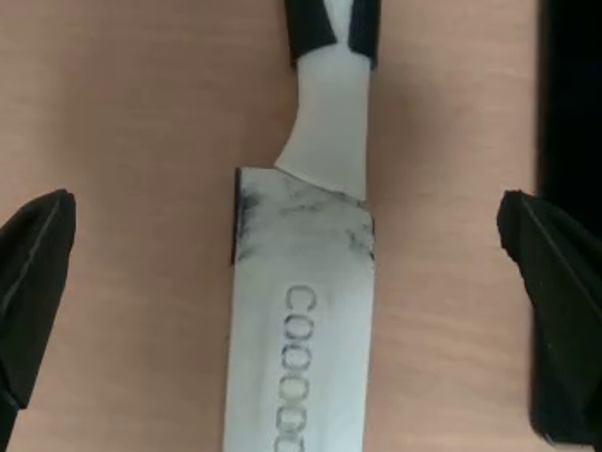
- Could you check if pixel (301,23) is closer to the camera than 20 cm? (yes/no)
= Yes.
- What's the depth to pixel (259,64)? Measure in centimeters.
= 18.2
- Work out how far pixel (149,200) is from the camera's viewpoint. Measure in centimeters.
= 17.5
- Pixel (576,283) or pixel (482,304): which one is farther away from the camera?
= pixel (482,304)
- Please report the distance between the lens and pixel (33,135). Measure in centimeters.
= 17.3
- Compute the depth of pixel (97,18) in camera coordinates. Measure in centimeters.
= 17.7
